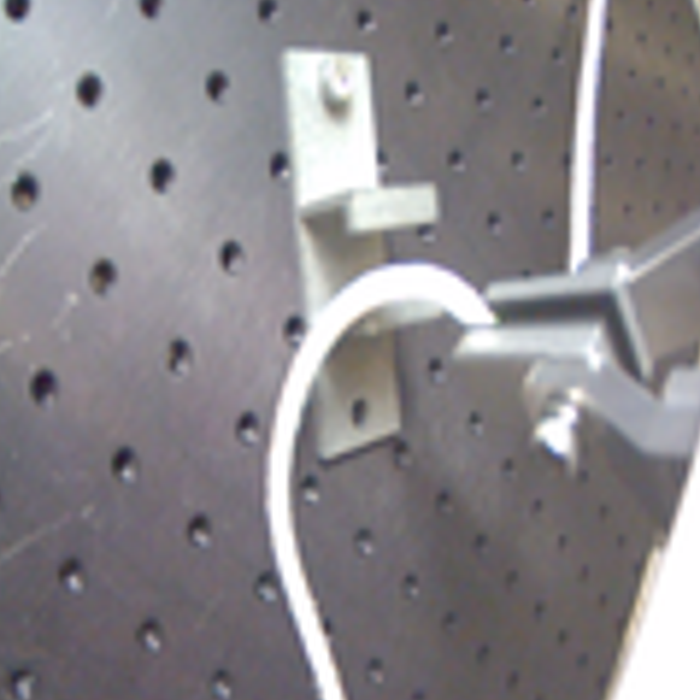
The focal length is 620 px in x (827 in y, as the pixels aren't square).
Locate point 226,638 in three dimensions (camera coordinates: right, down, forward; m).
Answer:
(-0.034, 0.059, 0.160)

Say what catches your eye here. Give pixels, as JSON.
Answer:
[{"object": "cable", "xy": [279, 467]}]

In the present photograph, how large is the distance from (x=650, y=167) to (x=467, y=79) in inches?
5.74

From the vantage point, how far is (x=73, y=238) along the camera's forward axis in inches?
5.30

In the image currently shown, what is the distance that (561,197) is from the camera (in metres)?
0.24

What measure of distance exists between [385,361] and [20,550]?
11.0cm

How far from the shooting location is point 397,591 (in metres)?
0.20

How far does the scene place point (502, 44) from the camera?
231mm

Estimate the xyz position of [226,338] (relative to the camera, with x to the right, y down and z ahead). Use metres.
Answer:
(-0.032, -0.002, 0.159)

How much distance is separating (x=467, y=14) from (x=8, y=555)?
0.644 feet

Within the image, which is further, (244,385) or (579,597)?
(579,597)

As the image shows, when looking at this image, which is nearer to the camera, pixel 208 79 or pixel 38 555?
pixel 38 555

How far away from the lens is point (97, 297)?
0.14m

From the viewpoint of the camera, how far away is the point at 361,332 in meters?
0.15

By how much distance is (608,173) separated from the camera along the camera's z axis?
27.1cm

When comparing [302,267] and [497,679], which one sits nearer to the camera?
[302,267]

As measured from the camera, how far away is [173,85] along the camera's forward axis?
14.8 cm

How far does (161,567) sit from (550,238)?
175 mm
